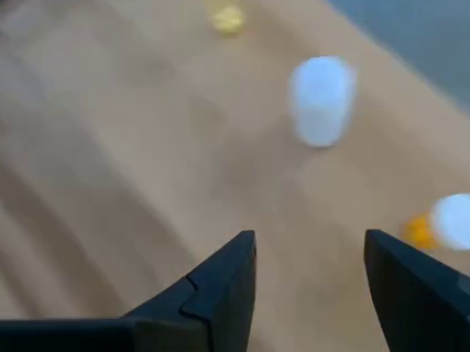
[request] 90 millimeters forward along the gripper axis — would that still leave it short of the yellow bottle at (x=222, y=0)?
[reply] yes
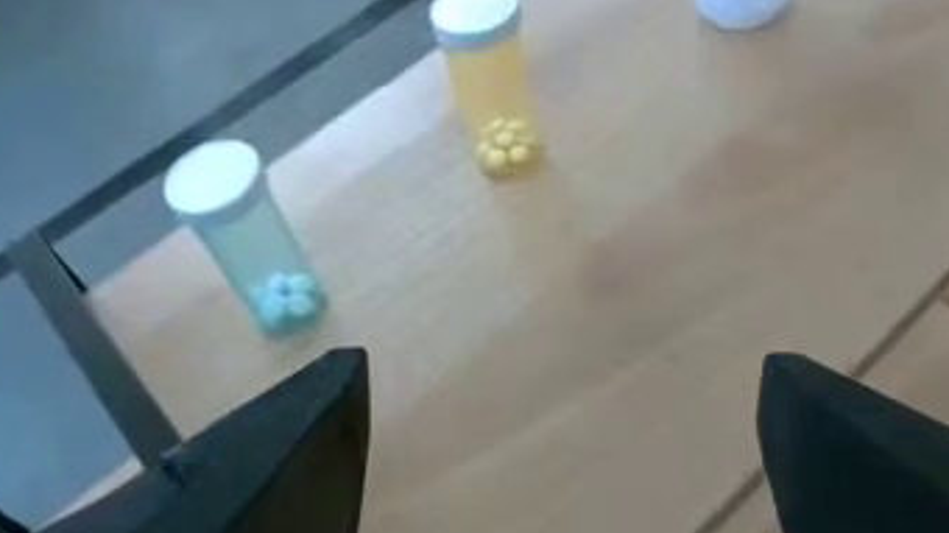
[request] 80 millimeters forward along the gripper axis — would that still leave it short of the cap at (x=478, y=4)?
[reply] yes
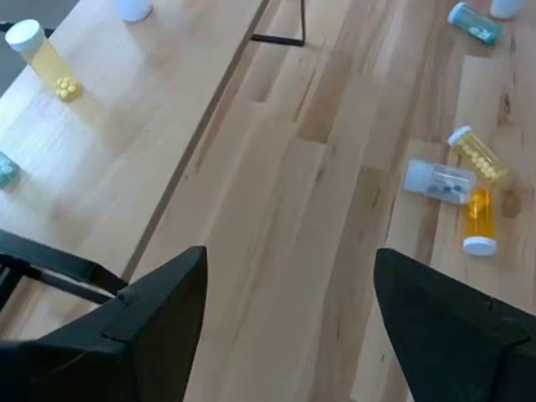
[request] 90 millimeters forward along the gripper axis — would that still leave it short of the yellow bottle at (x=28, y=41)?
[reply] yes
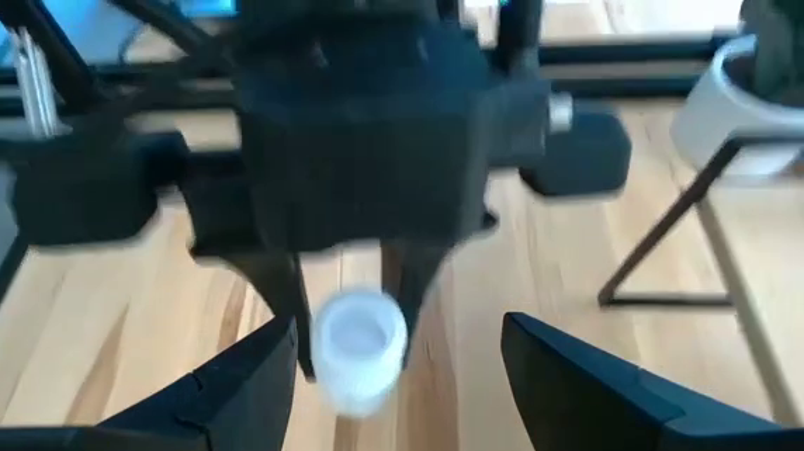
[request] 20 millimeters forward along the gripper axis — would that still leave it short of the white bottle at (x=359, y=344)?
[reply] yes
